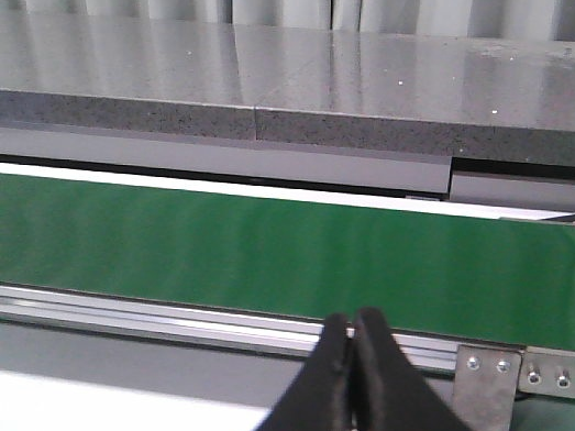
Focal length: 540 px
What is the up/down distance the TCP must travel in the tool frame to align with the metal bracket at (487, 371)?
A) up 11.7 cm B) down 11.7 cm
B
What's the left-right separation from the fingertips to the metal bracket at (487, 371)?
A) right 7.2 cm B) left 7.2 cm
A
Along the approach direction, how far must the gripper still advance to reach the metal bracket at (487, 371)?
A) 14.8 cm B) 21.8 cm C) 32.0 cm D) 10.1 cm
A
